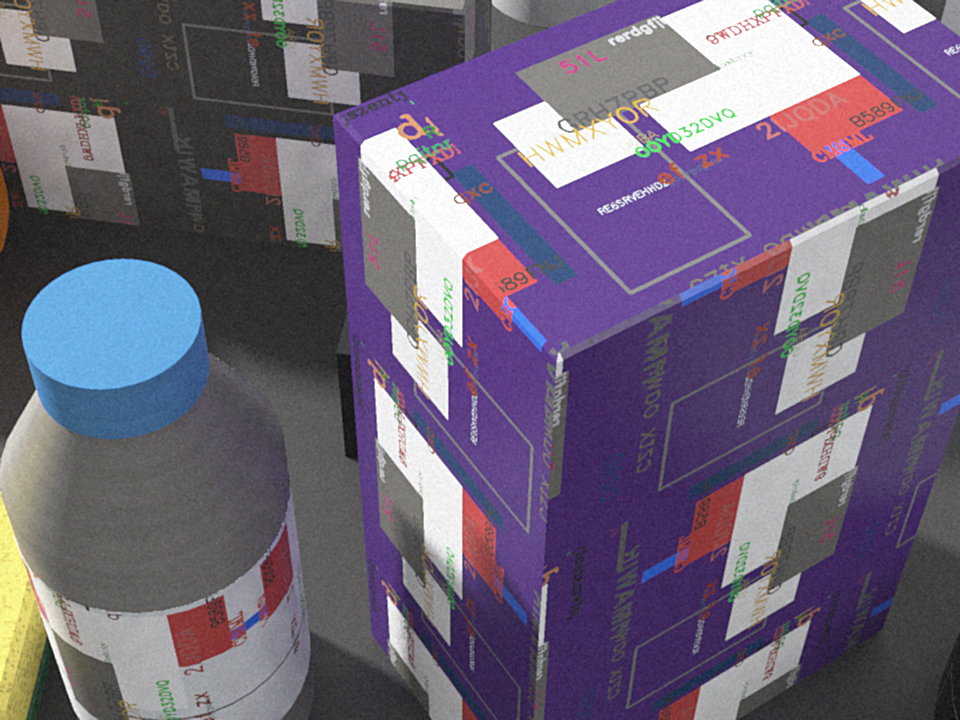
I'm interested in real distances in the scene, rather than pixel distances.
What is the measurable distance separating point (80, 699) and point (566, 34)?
16.7 centimetres

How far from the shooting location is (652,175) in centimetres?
25.8

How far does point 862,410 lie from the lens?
30.0cm

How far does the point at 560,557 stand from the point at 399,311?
0.049 m

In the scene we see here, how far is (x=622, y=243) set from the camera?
9.75 inches

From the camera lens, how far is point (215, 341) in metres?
0.444

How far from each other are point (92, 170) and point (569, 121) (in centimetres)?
22.7

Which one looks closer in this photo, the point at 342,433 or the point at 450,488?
the point at 450,488

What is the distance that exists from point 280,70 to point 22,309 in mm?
99

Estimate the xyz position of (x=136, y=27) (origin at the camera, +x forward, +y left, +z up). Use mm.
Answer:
(418, 86, 83)

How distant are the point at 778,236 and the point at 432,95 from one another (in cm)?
6.1

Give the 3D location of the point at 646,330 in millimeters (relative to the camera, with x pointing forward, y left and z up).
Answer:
(241, -24, 4)

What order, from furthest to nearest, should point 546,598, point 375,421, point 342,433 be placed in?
point 342,433 → point 375,421 → point 546,598

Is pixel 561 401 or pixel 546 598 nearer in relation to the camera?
pixel 561 401

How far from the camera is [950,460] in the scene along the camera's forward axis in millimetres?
419

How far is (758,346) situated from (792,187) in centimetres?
2.6

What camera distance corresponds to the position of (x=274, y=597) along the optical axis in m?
0.323

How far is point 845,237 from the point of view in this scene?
10.07 inches

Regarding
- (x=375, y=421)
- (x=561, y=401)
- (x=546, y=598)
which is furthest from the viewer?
(x=375, y=421)

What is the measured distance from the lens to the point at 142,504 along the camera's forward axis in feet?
0.948

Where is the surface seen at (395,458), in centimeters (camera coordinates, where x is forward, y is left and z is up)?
(31.4, 1.6, -1.9)

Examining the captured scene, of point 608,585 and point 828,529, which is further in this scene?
point 828,529

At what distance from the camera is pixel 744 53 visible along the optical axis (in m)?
0.278
